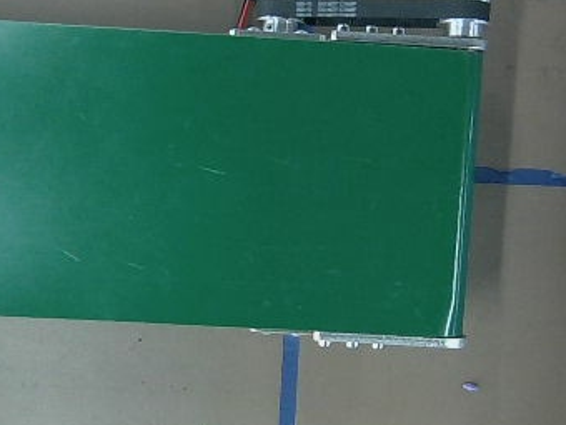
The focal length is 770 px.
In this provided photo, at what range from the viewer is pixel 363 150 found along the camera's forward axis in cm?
39.4

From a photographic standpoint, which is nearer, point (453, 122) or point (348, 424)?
point (453, 122)

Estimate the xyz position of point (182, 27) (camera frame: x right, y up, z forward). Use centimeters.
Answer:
(-5.9, 10.9, 45.9)

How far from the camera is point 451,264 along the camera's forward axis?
1.305ft

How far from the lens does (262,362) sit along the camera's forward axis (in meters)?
0.474

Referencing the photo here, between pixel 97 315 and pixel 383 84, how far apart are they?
18.8cm

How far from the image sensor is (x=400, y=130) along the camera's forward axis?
393 mm

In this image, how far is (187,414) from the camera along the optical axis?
18.72 inches

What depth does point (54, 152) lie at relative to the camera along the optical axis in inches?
15.55

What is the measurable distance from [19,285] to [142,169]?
3.43 inches

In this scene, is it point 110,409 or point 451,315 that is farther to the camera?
point 110,409

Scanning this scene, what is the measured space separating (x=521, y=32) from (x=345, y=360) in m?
0.226

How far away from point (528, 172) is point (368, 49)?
0.144 meters

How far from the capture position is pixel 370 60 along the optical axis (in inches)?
15.36

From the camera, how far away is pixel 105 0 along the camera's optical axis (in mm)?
458

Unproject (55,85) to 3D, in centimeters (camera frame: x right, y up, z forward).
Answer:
(-11.4, 6.3, 39.3)

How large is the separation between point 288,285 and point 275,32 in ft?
0.428

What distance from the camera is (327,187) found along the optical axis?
0.395 metres

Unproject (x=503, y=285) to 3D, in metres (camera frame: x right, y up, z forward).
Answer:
(0.137, -0.045, 0.471)

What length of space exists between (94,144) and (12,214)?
2.16 inches

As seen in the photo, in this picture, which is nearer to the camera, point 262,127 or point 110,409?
point 262,127
